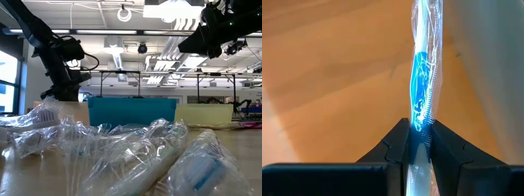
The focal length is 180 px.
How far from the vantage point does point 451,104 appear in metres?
0.164

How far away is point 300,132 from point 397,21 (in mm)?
123

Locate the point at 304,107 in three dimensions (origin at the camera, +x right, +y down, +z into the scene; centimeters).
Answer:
(-6.8, 0.7, 13.9)

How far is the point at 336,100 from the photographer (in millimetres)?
144

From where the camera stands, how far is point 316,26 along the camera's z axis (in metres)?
0.146

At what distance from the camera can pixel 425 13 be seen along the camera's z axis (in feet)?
0.348

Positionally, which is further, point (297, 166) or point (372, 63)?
point (372, 63)

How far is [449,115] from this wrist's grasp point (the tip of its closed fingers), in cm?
6.6

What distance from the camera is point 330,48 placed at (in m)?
0.147

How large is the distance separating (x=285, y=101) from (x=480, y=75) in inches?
6.73

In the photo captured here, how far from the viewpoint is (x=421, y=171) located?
8.8cm

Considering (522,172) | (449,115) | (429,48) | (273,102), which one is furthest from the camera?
(449,115)

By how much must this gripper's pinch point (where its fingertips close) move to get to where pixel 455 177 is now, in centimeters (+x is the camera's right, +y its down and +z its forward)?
(0.6, 0.9, -4.6)

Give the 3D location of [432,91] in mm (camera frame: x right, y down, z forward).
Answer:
(22, -3, 97)

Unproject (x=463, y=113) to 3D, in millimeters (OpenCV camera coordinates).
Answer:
(68, 15, 166)

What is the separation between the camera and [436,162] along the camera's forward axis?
8.3cm

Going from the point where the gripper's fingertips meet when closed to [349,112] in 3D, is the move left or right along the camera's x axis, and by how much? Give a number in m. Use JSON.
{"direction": "left", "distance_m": 0.051}

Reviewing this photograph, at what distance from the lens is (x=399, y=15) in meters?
0.160

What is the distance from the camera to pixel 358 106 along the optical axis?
0.148 meters

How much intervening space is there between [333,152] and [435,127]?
0.090 m

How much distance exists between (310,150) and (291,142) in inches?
0.58

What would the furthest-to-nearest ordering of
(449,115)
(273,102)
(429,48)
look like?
(449,115) → (273,102) → (429,48)

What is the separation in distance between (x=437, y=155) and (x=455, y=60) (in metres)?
0.114

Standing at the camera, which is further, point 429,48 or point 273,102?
point 273,102

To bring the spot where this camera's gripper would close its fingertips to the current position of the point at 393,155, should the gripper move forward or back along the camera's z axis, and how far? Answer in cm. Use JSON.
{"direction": "back", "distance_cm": 4.5}

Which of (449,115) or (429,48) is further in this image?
(449,115)

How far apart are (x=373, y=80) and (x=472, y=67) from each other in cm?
9.7
